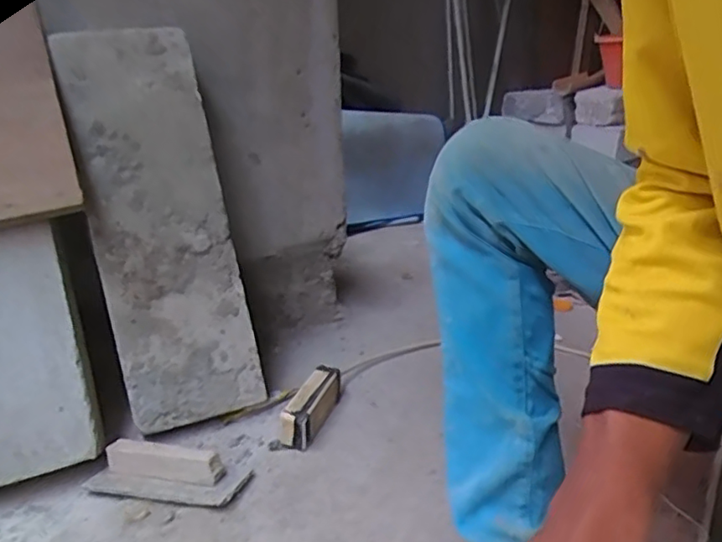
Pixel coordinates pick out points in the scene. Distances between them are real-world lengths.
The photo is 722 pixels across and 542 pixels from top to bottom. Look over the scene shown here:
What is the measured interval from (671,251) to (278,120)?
880mm

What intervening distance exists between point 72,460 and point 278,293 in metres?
0.505

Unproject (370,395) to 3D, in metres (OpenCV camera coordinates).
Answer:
(0.015, 0.207, 0.973)

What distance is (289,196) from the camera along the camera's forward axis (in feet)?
3.758

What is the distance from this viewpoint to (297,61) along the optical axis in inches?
45.52

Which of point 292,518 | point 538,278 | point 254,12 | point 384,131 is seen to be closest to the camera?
point 538,278

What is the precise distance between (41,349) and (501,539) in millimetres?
625

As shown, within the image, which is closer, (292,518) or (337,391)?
(292,518)

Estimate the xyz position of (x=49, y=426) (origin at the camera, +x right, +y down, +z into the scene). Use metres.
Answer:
(-0.394, 0.196, 0.737)

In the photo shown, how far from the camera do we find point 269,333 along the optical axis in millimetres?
1173

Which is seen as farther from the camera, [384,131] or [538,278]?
[384,131]

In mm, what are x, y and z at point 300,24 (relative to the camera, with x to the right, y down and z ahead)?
(-121, -491, 1166)

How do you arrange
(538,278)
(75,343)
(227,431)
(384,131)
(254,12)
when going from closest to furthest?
(538,278), (75,343), (227,431), (254,12), (384,131)

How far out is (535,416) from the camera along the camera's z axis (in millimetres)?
517

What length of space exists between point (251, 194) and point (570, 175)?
695 mm

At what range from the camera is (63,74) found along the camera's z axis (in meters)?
0.882

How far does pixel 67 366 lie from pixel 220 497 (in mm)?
277

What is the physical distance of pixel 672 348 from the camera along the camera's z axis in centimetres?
32.3

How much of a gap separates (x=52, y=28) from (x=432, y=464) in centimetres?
88.5

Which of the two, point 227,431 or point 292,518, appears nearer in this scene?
point 292,518

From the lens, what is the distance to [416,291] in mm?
1428

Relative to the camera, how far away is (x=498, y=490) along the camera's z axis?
1.692 ft

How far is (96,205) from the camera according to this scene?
86.1 centimetres
